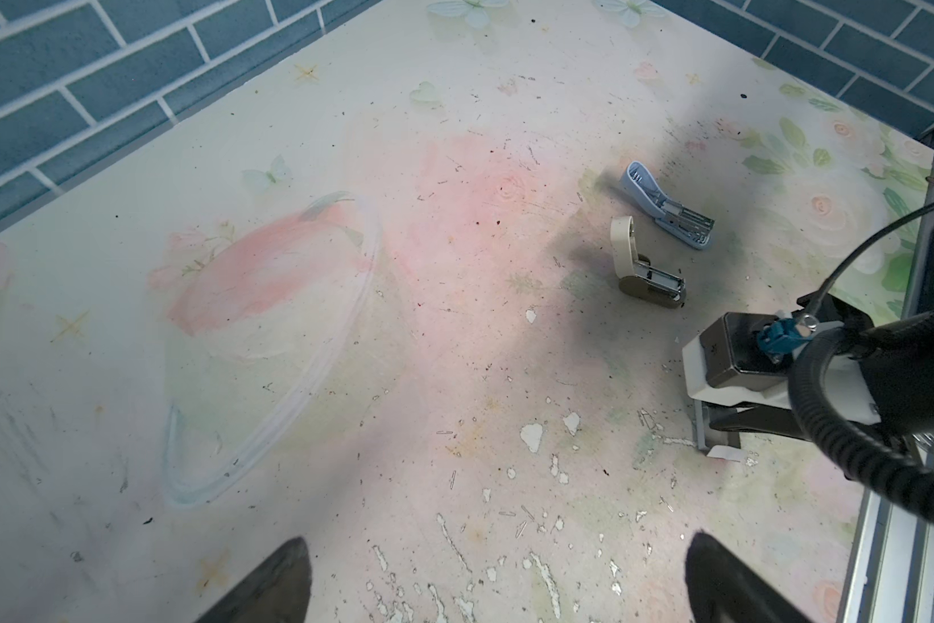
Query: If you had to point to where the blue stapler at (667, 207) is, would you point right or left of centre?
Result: Right.
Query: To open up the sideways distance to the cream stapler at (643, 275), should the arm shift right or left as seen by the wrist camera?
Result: Left.
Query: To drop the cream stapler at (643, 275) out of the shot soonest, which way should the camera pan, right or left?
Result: Left.
